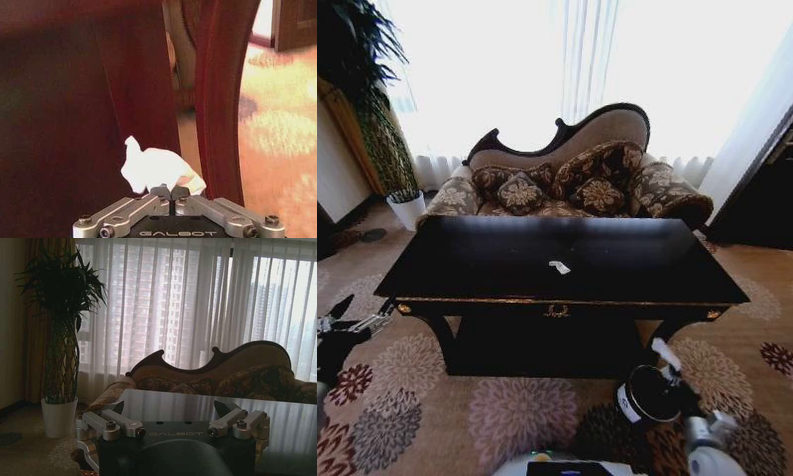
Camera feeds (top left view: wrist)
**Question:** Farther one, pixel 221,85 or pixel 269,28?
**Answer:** pixel 269,28

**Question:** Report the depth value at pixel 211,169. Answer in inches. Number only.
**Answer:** 20.7

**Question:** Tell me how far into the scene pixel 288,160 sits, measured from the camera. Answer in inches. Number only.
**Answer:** 40.1

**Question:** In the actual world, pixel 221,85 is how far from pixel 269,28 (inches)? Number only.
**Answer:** 71.0

